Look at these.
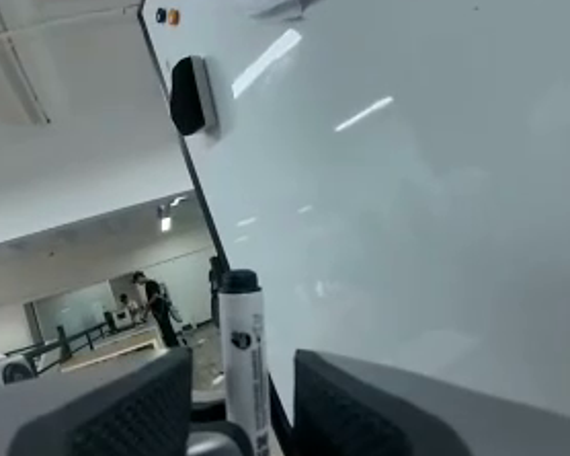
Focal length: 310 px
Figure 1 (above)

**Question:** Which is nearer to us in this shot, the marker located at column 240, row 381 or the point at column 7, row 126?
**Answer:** the marker located at column 240, row 381

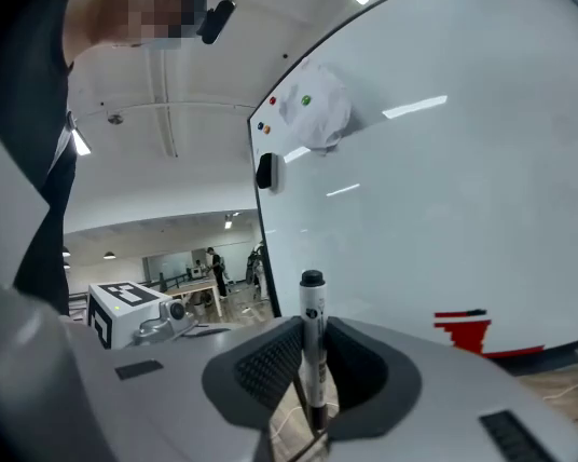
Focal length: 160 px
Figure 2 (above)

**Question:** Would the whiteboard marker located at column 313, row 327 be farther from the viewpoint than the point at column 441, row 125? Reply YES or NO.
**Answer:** NO

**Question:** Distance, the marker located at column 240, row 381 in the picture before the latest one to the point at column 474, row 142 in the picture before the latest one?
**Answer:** ~21.2 centimeters

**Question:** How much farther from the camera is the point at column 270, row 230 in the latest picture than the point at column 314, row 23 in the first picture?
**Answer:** 30.2 centimeters

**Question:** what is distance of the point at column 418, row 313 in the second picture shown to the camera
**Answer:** ~22.6 centimeters

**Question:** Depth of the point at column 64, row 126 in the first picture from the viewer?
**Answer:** ~250.0 centimeters

